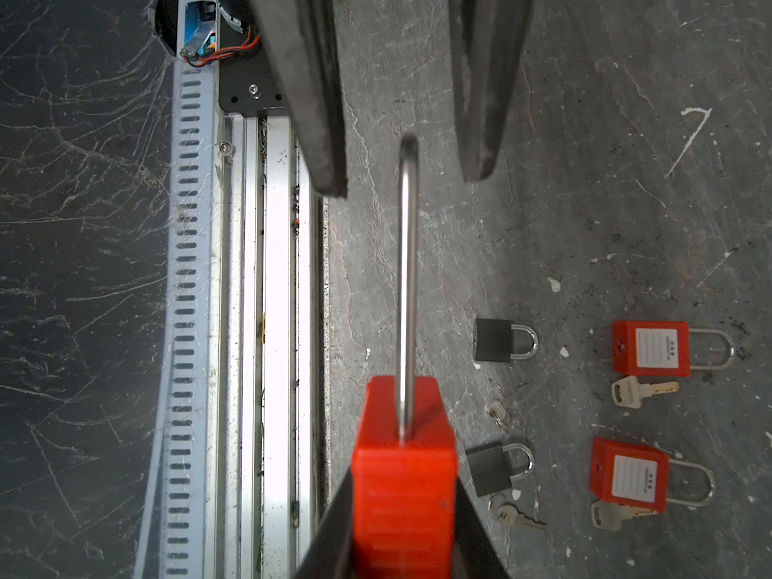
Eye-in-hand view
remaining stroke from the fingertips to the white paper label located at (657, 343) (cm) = 14.1
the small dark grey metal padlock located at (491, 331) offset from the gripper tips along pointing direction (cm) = 15.9
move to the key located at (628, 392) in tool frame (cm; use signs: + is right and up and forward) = [18.4, -9.7, 13.8]
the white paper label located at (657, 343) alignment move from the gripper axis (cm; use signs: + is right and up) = [19.6, -5.6]
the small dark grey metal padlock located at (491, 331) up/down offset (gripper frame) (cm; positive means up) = -5.6
